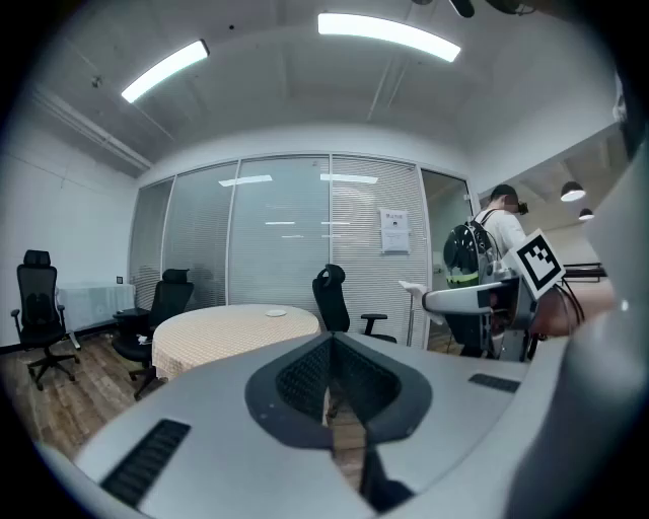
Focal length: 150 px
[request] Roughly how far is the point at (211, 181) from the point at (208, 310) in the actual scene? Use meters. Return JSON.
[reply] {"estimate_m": 1.50}
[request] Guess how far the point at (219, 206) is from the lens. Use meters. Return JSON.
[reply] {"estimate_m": 1.48}
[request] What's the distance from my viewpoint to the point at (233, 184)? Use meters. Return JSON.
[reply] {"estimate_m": 1.50}
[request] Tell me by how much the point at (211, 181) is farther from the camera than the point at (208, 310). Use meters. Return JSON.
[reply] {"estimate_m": 0.48}
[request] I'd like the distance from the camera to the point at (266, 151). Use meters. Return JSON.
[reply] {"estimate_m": 1.51}
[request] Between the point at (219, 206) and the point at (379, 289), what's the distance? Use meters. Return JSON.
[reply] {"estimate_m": 1.96}
